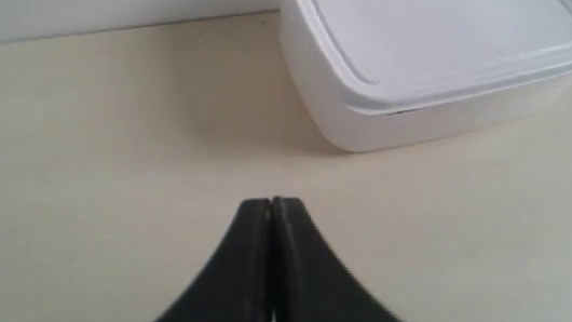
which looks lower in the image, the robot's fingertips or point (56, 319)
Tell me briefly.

In the image, point (56, 319) appears lower than the robot's fingertips.

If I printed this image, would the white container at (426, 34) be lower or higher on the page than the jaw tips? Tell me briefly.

In the image, the white container at (426, 34) appears higher than the jaw tips.

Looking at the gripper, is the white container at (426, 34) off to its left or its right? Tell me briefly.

Right!

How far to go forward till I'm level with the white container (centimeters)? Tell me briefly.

Still 20.6 centimetres.

